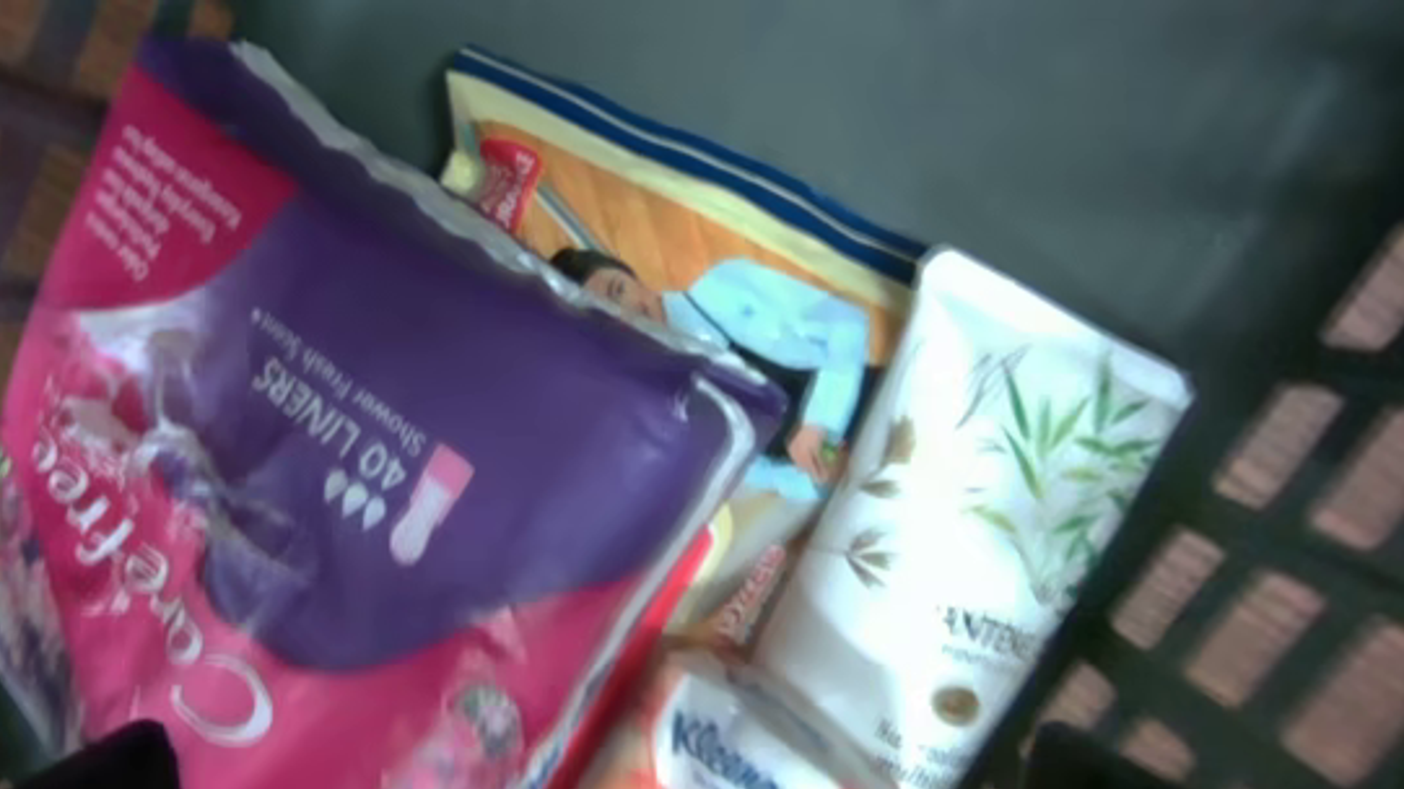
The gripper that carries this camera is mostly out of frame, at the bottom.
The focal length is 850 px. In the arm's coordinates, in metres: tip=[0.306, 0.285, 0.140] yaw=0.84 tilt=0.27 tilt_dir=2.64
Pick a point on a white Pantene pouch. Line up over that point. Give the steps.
White Pantene pouch: at (1026, 411)
Spot straight below the gripper: (584, 686)
Offset right in the picture ≈ 0.092 m
Offset up in the picture ≈ 0.030 m
Picture right, in the arm's axes = (cos(yaw), sin(yaw)) = (cos(0.84), sin(0.84)) = (0.667, 0.745)
Picture up, in the arm's axes = (-sin(yaw), cos(yaw)) = (-0.745, 0.667)
Move = offset right · picture right + offset up · picture up = 0.092 · (0.667, 0.745) + 0.030 · (-0.745, 0.667) = (0.039, 0.089) m
New position = tip + move = (0.306, 0.285) + (0.039, 0.089) = (0.345, 0.374) m
Length of the move = √(0.039² + 0.089²) = 0.097 m
Already lined up (within 0.02 m)? 0.097 ≥ 0.02, so no
